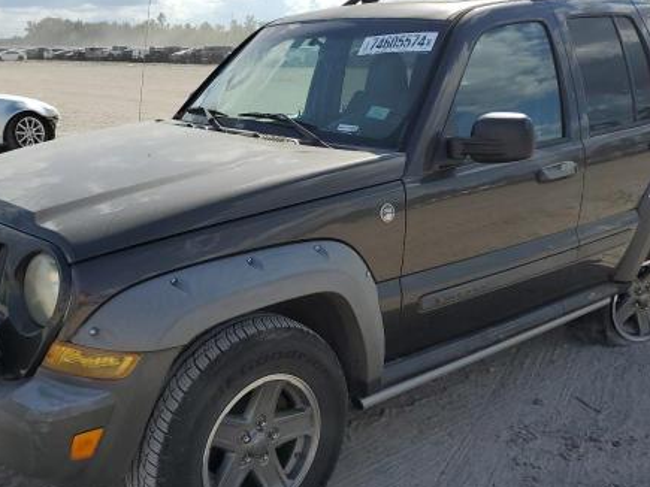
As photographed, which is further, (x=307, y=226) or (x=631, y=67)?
(x=631, y=67)

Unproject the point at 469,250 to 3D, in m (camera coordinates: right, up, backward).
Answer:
(0.64, -0.03, -3.55)

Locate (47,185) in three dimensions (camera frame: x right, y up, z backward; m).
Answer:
(-1.06, 0.22, -3.01)

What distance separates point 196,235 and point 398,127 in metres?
1.10

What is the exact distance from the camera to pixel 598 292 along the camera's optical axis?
4.37 metres

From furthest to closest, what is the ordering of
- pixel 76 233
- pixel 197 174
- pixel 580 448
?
pixel 580 448, pixel 197 174, pixel 76 233

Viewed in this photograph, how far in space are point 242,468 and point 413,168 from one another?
1.35 metres

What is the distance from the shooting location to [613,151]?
417cm

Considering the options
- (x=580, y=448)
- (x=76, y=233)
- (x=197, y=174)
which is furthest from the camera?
(x=580, y=448)

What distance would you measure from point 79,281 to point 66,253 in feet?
0.37

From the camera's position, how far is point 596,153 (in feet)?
13.3

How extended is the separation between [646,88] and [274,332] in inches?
111

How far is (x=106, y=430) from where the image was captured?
8.25 ft

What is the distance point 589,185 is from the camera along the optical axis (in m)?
4.06

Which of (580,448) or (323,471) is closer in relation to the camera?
(323,471)

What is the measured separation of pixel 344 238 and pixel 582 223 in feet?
5.37

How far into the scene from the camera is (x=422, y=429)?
12.8 feet

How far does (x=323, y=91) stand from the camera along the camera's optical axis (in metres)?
3.74

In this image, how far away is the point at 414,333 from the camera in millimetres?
3445

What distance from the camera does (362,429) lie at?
153 inches

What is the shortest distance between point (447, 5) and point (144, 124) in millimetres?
1661

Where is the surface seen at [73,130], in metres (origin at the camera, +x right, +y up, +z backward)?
(-4.69, 2.11, -14.71)

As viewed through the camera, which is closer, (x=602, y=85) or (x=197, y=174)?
(x=197, y=174)
